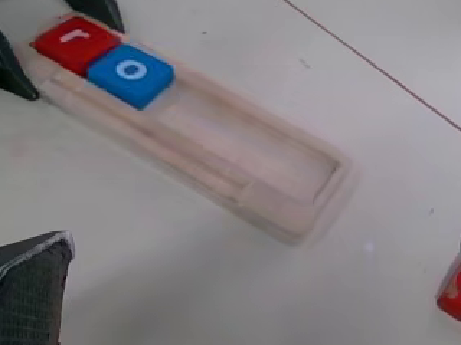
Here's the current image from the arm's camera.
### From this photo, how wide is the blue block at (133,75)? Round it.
The span of the blue block at (133,75) from edge to edge is 3 cm.

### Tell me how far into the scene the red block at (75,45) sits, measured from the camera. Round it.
From the lens, the red block at (75,45) is about 27 cm away.

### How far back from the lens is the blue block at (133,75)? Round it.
The blue block at (133,75) is at a depth of 26 cm.

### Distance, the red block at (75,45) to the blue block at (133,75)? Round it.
Straight-line distance, the red block at (75,45) to the blue block at (133,75): 3 cm.

